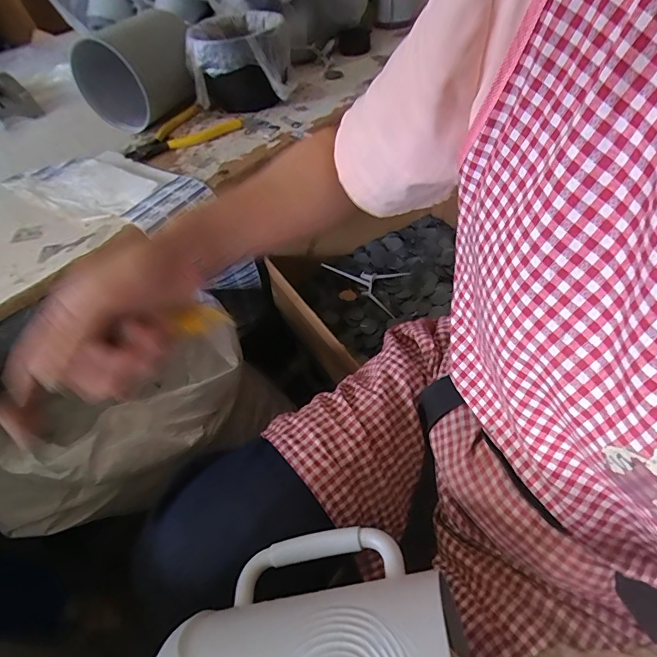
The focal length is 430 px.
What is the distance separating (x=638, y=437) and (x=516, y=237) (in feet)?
0.369

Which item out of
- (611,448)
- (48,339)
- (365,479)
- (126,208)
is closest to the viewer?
(611,448)

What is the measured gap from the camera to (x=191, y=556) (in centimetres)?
32.8

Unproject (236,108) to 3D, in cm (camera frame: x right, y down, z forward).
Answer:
(-15.9, -38.2, 74.3)

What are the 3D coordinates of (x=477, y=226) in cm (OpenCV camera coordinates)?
(9.5, -6.5, 27.2)

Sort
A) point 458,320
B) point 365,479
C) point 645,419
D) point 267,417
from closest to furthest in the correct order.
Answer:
point 645,419, point 458,320, point 365,479, point 267,417

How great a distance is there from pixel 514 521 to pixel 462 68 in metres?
0.314

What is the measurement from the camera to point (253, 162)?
0.599m

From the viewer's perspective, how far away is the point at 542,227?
0.214 metres

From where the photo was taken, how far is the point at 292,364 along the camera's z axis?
0.986 m

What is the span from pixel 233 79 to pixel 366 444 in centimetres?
62.4

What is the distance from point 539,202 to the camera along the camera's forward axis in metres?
0.214

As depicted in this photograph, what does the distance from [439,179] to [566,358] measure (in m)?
0.162

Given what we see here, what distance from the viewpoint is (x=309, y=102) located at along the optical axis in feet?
2.367

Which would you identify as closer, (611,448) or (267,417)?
(611,448)

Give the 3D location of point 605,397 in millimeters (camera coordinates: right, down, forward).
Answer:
(137, 34, 212)

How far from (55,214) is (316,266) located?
409 millimetres

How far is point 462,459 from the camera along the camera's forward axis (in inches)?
14.45

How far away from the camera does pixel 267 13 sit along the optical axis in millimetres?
693

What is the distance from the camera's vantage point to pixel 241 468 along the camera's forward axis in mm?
371

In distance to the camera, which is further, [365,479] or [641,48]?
[365,479]

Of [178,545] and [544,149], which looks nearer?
[544,149]

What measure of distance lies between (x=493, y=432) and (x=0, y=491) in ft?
1.834
